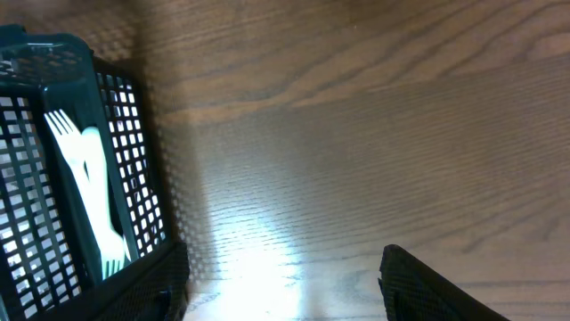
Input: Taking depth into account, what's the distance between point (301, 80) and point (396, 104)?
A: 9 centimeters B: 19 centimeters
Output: A: 9 centimeters
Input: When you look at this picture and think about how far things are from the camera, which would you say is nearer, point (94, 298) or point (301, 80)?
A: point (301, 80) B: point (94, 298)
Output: B: point (94, 298)
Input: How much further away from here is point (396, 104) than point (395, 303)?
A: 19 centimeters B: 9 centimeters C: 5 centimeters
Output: A: 19 centimeters
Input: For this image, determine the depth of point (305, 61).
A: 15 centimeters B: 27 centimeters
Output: B: 27 centimeters
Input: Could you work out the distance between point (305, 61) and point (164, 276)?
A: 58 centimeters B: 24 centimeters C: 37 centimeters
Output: B: 24 centimeters
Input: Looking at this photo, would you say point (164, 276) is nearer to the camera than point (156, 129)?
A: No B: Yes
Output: B: Yes
